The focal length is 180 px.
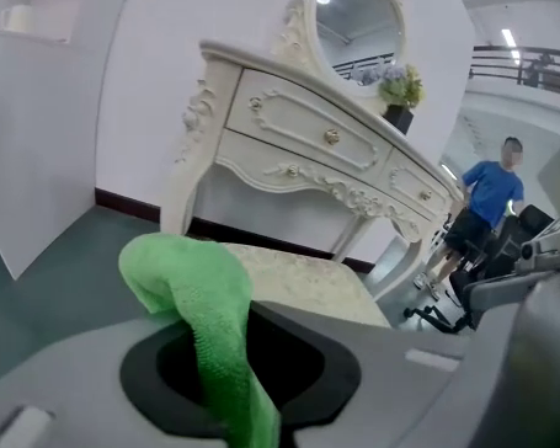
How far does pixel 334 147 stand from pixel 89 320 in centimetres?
89.8

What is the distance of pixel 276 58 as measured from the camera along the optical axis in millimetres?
266

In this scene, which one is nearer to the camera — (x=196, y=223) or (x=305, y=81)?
(x=305, y=81)

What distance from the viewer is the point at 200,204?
87.9 cm

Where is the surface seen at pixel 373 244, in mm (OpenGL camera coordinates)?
(681, -149, -1337)

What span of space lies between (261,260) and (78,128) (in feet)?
2.978

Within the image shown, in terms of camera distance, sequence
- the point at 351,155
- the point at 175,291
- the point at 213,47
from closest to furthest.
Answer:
the point at 175,291, the point at 213,47, the point at 351,155

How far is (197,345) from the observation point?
0.068 metres

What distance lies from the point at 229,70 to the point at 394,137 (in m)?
0.417

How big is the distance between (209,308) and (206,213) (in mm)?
917

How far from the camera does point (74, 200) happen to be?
53.4 cm

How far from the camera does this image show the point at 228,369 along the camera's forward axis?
0.071 metres

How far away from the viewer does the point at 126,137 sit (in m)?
0.606

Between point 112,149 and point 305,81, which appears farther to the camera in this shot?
point 112,149

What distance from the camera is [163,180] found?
0.761 meters

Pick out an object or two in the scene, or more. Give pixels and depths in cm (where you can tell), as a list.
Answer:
- cloth (206, 318): 7.0 cm
- cushioned seat (303, 275): 35.5 cm
- oval mirror (358, 16)

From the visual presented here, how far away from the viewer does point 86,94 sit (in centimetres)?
38.4

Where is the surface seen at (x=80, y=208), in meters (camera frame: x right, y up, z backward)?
(-0.986, 0.064, -0.595)
